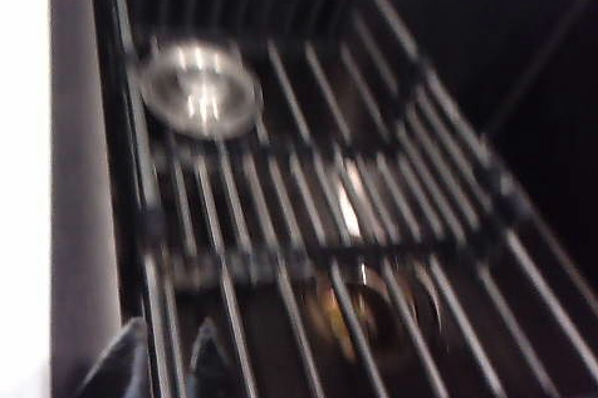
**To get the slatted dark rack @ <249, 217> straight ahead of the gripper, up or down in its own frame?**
Down.

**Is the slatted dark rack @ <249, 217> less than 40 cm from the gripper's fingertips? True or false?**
True.

